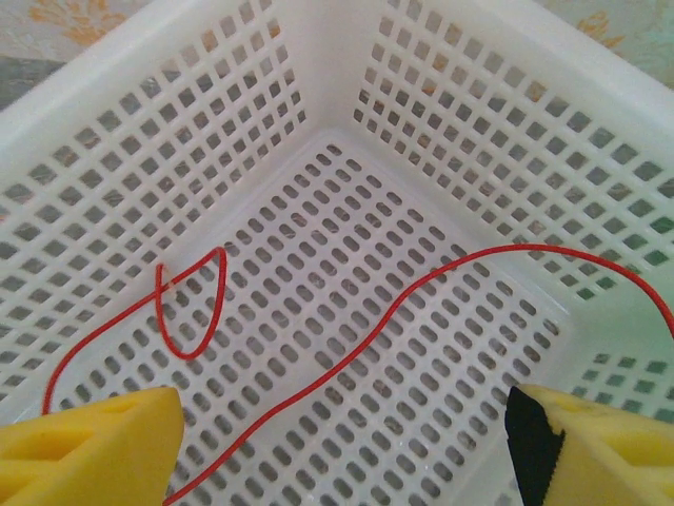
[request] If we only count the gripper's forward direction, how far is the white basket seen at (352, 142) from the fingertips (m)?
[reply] 0.18
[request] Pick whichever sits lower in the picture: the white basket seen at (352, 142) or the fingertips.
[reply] The fingertips
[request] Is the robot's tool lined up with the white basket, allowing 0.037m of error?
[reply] Yes
